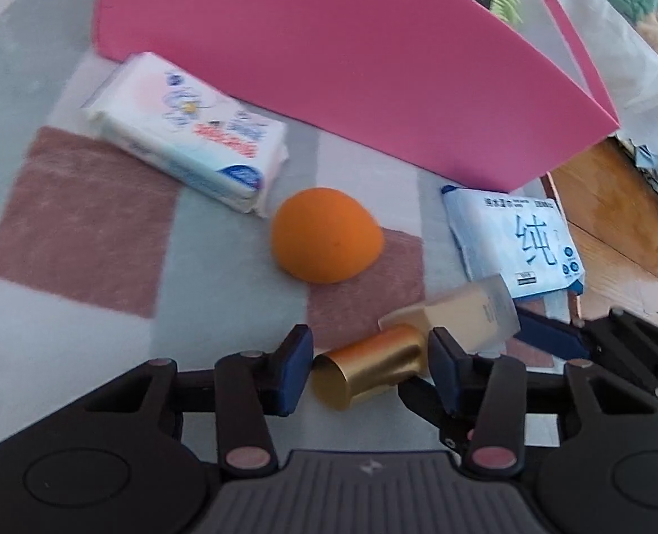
So how far away from us is the orange makeup sponge near (324, 243) in this picture?
Answer:
16 centimeters
What's the z-distance of the white tissue pack near (191, 145) from the camera?
Answer:
15 centimeters
For this image, is the camera closer to the pink box near (320, 33) or not, when compared with the blue wipes pack near (519, 241)? (yes/no)
Answer:
Yes
